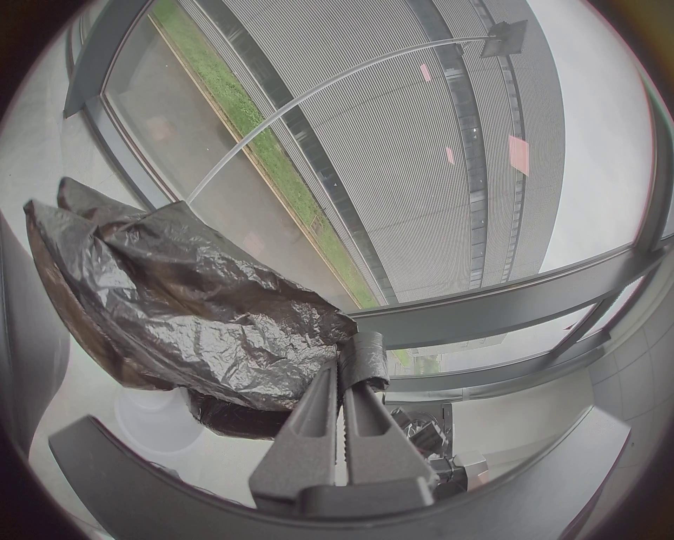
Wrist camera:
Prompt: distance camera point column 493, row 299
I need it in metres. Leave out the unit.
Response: 0.583

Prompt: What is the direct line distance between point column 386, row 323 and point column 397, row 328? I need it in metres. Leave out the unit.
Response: 0.054

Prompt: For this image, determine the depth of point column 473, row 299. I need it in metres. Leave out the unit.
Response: 0.619

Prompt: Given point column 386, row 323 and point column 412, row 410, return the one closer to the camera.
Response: point column 386, row 323

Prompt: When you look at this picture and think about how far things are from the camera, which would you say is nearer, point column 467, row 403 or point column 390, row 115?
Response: point column 390, row 115

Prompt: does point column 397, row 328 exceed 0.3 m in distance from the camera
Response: Yes

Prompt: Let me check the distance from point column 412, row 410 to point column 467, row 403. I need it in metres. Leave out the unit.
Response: 0.705

